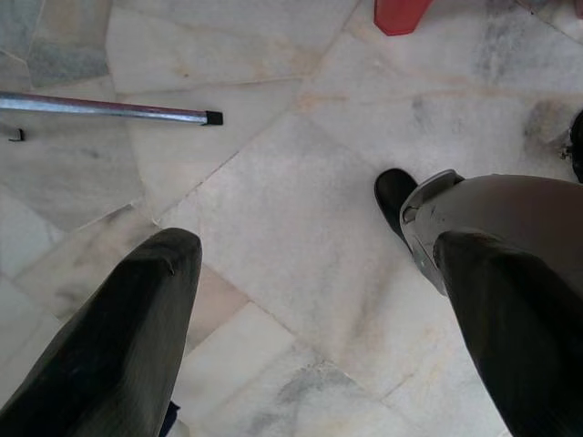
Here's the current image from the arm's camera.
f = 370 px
**Quick one: the spot at (x=191, y=347) or the spot at (x=419, y=164), which is farther out from the camera?**
The spot at (x=191, y=347).

**depth from camera for the spot at (x=383, y=89)**
0.583 m.

**Could you estimate how far the spot at (x=59, y=80) is from the camera?**
0.661 m.

